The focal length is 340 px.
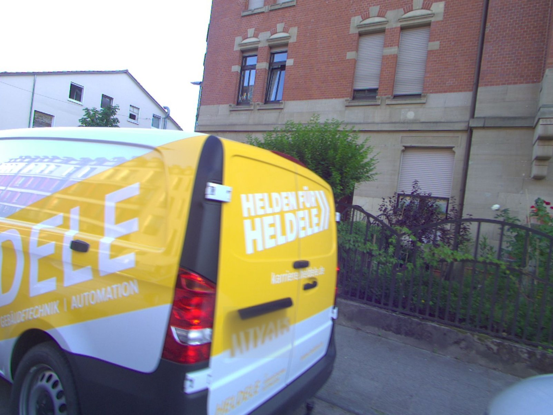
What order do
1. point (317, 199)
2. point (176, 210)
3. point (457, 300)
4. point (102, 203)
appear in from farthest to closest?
point (457, 300)
point (317, 199)
point (102, 203)
point (176, 210)

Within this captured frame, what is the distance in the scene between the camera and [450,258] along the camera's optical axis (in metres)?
4.12

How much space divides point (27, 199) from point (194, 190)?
134 centimetres

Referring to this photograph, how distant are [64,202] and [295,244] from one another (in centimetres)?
134

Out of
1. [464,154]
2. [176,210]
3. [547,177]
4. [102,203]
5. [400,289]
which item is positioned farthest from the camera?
[464,154]

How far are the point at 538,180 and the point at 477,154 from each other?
150 cm

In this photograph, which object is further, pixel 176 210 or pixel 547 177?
pixel 547 177

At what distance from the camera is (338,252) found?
8.99ft

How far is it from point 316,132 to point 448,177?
6837 millimetres

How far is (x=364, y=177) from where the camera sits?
4817 mm

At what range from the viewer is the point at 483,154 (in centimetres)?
901

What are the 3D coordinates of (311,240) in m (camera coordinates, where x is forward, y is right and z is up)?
(2.27, 0.23, -0.22)

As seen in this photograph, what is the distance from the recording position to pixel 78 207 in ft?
6.17

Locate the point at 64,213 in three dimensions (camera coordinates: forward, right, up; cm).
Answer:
(192, -118, -3)

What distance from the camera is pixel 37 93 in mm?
25439

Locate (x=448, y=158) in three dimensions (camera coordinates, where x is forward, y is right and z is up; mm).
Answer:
(9901, 5025, 1383)

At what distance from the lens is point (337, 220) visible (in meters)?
2.75

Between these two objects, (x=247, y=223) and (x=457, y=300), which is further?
(x=457, y=300)

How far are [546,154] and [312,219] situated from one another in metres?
8.32

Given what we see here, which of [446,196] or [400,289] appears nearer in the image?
[400,289]

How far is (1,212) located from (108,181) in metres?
1.06

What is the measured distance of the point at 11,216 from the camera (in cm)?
218

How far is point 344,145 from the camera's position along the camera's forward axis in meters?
4.65
